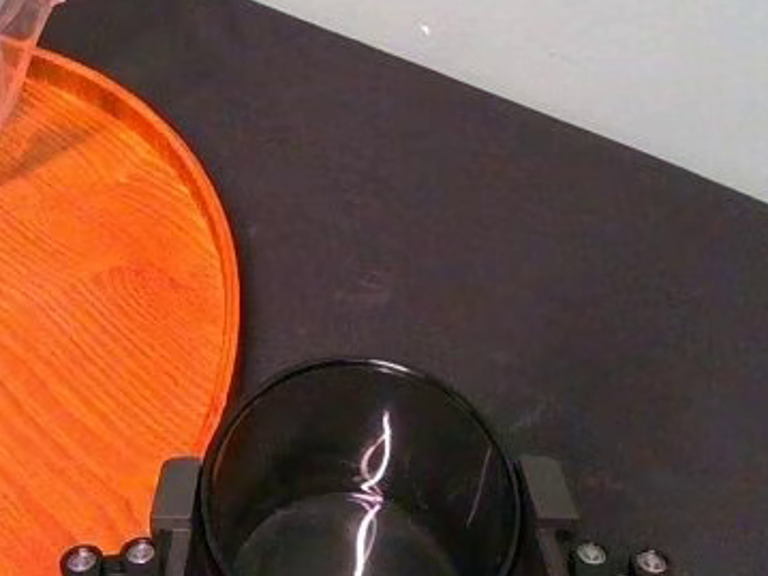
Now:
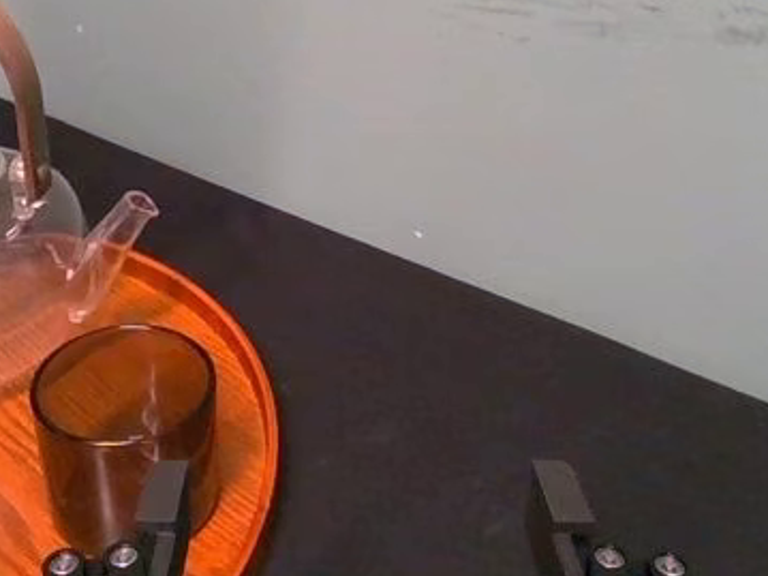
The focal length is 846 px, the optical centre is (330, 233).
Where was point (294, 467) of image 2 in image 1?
[262, 340]
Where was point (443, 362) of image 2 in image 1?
[457, 195]
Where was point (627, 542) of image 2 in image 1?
[699, 436]
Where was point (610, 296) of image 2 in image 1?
[673, 107]
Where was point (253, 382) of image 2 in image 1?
[209, 225]
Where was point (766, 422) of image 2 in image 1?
out of view
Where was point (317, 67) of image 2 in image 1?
out of view
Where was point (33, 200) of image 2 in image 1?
out of view
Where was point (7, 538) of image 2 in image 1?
out of view
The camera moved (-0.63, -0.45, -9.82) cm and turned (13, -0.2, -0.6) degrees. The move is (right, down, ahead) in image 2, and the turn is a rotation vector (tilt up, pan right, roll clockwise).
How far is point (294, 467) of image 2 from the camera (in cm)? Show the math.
In image 1: (262, 340)
Lens distortion: small
Without the rotation = (262, 340) rotated by (-13, 0.2, 0.6) degrees = (259, 544)
Shift in y = 544 - 467 = 77 px
Pixels from centre = 544 - 233 = 311 px
Depth = (focal length · move down - pixels from centre · move ahead) / shift = (846 · (-0.45) - 311 · (-9.82)) / 77 = (-380.7 - (-3054.02)) / 77 = 2673.32 / 77 = 34.7 cm
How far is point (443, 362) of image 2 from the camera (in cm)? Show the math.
In image 1: (457, 195)
Lens distortion: small
Without the rotation = (457, 195) rotated by (-13, 0.2, 0.6) degrees = (461, 390)
Shift in y = 390 - 362 = 28 px
Pixels from centre = 390 - 233 = 157 px
Depth = (focal length · move down - pixels from centre · move ahead) / shift = (846 · (-0.45) - 157 · (-9.82)) / 28 = (-380.7 - (-1541.74)) / 28 = 1161.04 / 28 = 41.5 cm
